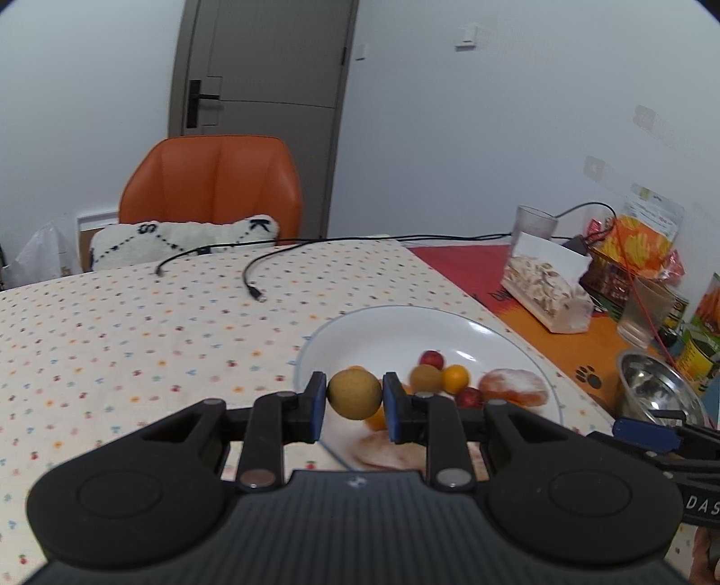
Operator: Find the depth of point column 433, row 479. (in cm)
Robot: 6.1
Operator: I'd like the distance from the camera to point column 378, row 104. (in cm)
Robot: 131.9
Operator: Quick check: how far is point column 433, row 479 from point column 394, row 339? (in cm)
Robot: 24.9
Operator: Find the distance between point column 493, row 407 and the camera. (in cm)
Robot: 9.5
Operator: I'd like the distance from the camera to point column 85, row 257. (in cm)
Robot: 117.6
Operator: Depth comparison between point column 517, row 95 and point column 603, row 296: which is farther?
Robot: point column 517, row 95
